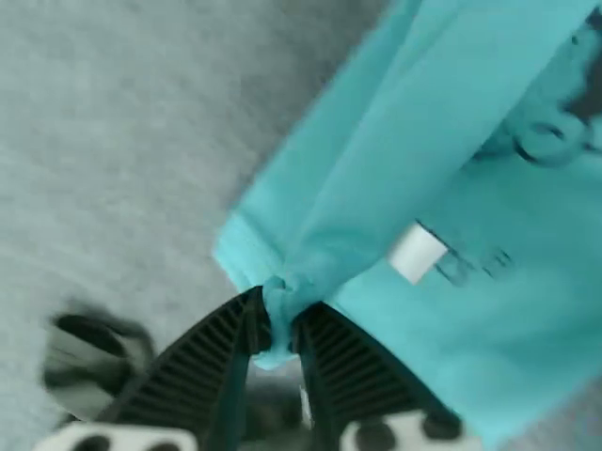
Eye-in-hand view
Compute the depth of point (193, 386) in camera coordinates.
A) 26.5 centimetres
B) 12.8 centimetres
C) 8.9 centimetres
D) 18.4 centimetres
C) 8.9 centimetres

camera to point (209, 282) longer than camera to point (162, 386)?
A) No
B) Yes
B) Yes

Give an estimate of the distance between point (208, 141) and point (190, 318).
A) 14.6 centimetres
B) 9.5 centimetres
B) 9.5 centimetres

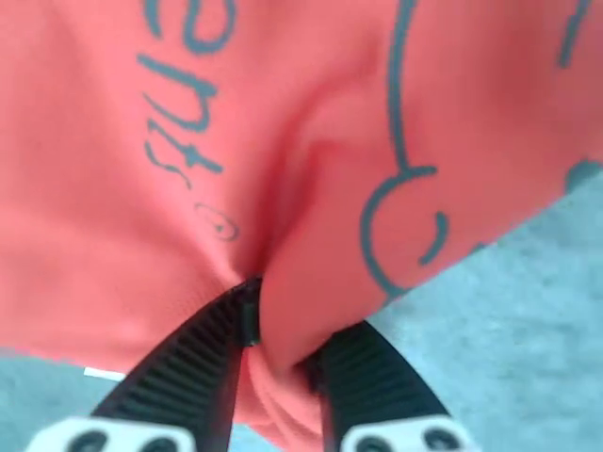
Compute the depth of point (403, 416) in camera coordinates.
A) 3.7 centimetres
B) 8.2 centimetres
B) 8.2 centimetres

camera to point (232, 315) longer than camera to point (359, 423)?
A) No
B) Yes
B) Yes

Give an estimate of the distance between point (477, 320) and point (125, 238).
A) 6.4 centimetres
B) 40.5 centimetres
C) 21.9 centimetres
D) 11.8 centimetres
D) 11.8 centimetres

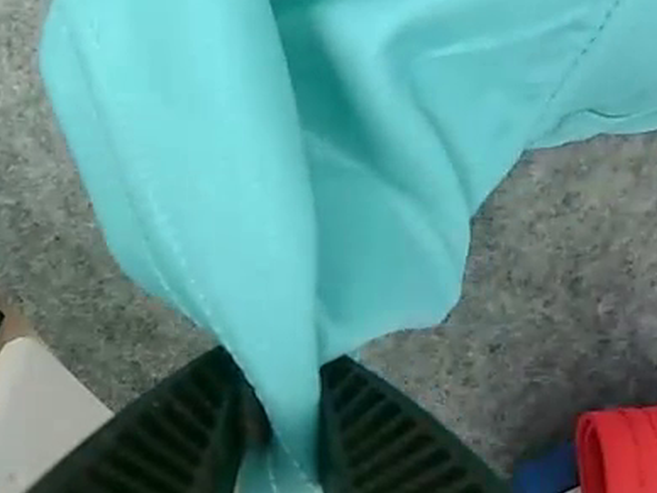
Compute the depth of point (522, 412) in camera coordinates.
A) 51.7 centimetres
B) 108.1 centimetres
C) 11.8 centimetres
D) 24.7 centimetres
D) 24.7 centimetres

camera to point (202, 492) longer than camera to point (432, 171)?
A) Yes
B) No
B) No

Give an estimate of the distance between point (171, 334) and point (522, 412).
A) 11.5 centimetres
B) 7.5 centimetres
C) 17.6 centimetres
A) 11.5 centimetres

